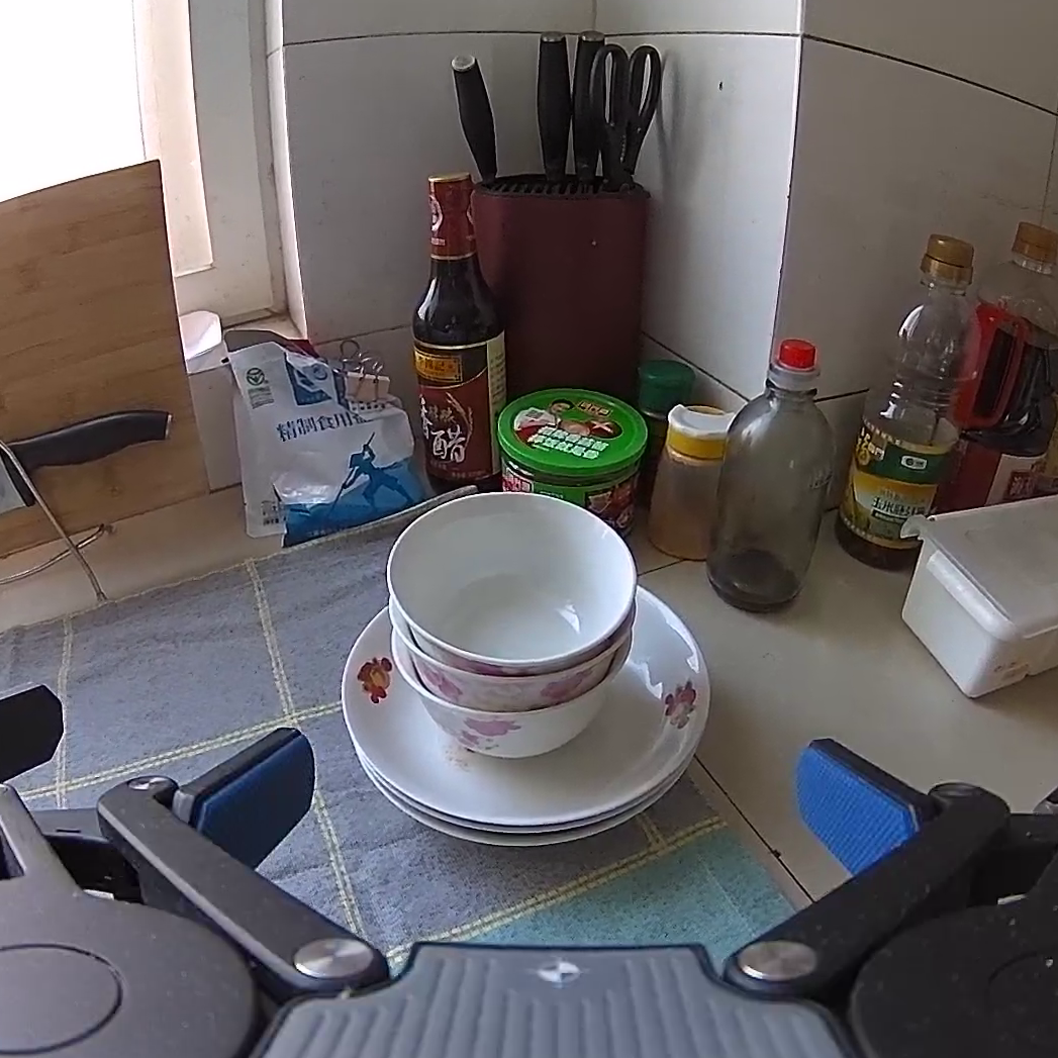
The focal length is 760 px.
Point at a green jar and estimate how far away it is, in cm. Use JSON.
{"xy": [575, 446], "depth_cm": 49.1}
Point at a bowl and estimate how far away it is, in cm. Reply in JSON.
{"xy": [496, 582], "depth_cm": 35.9}
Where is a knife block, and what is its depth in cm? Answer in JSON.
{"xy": [559, 250], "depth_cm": 50.2}
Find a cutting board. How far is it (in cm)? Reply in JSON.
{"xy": [19, 318], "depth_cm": 40.6}
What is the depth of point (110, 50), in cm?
47.0
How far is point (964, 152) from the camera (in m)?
0.421
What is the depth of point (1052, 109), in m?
0.437
